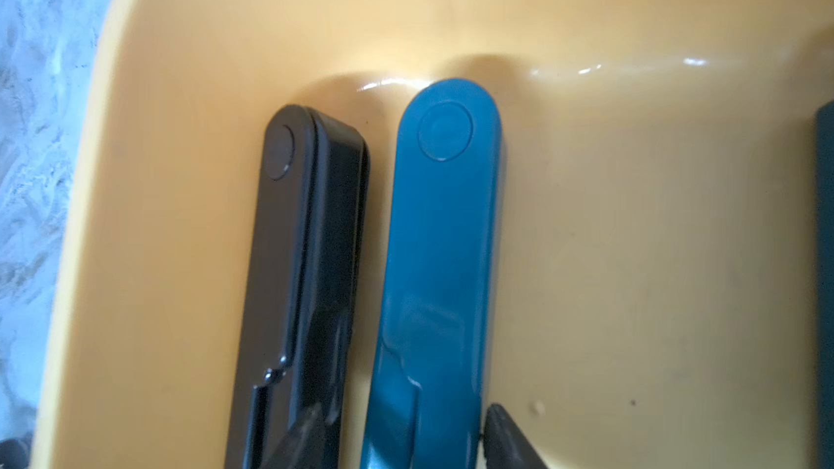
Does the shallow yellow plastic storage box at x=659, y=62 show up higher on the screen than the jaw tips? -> Yes.
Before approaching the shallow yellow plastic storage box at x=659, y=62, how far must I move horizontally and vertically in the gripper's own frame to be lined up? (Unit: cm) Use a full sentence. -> To line the gripper up with the shallow yellow plastic storage box at x=659, y=62 in its own frame, it should move 7 cm to the right and 9 cm up.
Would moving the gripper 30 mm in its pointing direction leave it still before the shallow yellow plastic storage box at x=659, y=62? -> yes
